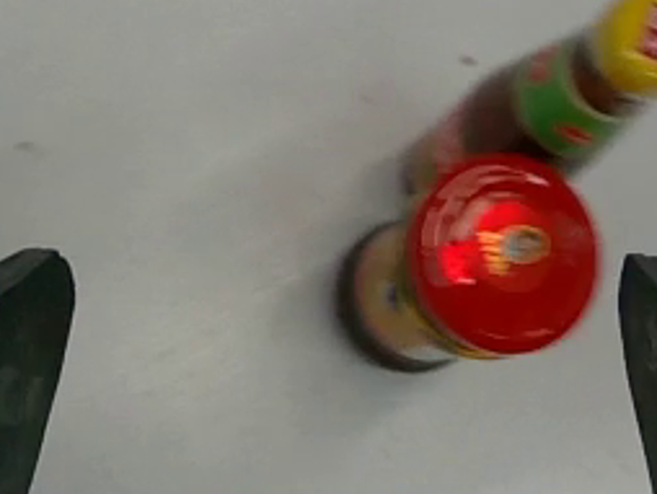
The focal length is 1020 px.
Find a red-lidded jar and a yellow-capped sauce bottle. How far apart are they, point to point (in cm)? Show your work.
Red-lidded jar: pixel (484, 275), depth ≈ 31.7 cm
Yellow-capped sauce bottle: pixel (565, 99), depth ≈ 31.8 cm
Difference across the image ≈ 6.0 cm
Depth difference = 31.8 - 31.7 = 0.1 cm
Distance = sqrt(difference across the image^2 + depth difference^2) = sqrt(6.0^2 + 0.1^2) = 6.0 cm
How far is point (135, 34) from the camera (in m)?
0.449
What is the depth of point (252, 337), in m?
0.430
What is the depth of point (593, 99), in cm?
30.8
